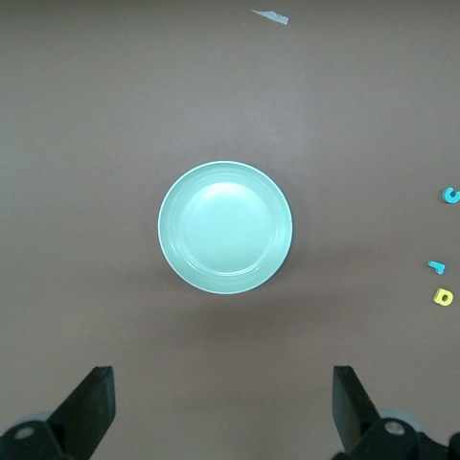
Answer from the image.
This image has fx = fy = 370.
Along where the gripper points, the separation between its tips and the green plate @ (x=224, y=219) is 40.6 cm.
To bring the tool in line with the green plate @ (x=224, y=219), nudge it left.
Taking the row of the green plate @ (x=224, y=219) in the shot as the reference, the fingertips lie below it.
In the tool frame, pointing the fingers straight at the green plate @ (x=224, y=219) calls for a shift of 2.6 cm to the left and 4.8 cm up.
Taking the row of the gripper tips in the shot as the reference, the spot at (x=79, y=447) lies below it.
